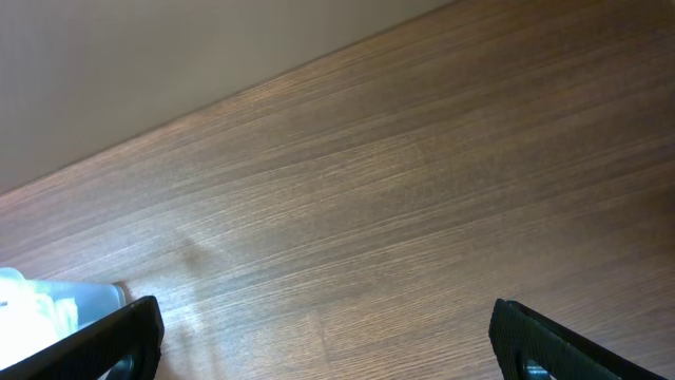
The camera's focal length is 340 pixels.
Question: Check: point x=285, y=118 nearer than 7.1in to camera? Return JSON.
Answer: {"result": false}

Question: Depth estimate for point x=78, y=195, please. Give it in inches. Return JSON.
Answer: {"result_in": 17.7}

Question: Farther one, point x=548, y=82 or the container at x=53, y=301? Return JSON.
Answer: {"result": "point x=548, y=82"}

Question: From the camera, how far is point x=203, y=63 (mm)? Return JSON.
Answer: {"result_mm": 375}

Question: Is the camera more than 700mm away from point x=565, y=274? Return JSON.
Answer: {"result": false}

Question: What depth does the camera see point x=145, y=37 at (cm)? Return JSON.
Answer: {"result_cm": 31.6}

